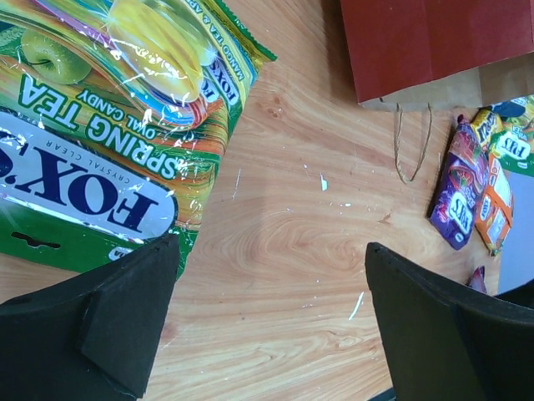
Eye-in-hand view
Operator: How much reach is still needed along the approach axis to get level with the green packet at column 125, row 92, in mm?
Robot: around 51 millimetres
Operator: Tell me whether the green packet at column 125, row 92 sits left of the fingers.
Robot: yes
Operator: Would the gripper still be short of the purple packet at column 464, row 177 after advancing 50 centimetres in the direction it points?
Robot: no
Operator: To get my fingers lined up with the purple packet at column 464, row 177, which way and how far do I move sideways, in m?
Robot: 0.262 metres right
